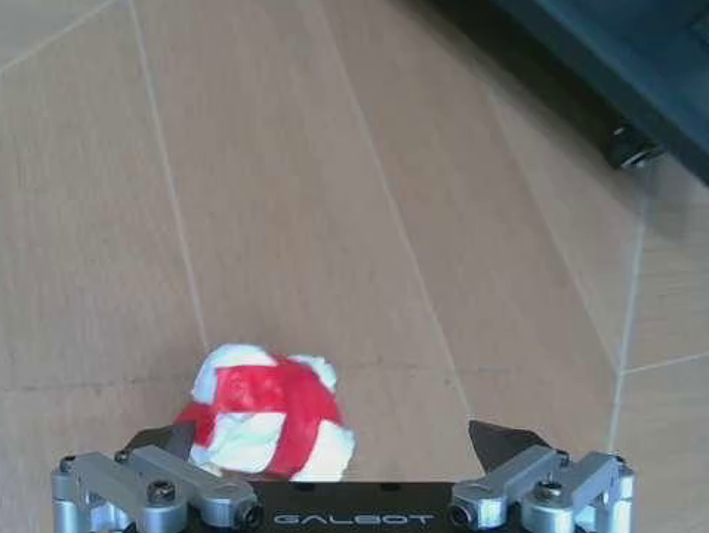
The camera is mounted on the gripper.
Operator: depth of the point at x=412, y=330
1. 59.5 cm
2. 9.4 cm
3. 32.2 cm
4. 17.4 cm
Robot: 3. 32.2 cm
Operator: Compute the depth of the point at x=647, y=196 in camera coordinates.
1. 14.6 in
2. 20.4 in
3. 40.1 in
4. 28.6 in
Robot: 2. 20.4 in
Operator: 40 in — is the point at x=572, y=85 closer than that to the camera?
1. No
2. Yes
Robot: 2. Yes
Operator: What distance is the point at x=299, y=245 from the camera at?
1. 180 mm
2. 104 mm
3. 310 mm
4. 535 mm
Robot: 3. 310 mm
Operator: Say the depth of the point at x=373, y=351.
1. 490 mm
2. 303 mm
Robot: 2. 303 mm
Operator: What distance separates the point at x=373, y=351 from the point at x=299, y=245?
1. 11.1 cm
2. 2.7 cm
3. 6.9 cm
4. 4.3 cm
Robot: 3. 6.9 cm
